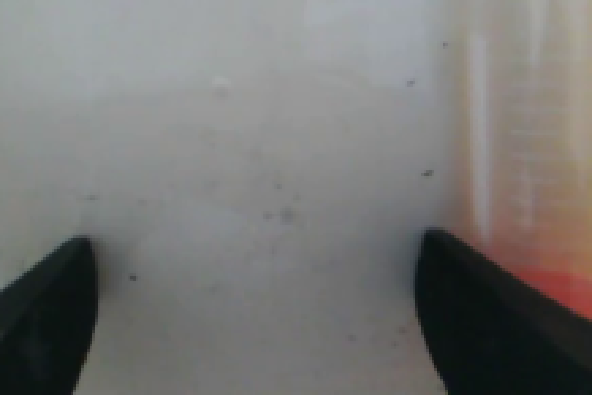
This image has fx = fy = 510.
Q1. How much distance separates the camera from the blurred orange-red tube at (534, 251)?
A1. Around 11.5 centimeters

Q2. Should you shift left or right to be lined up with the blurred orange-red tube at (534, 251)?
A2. Right

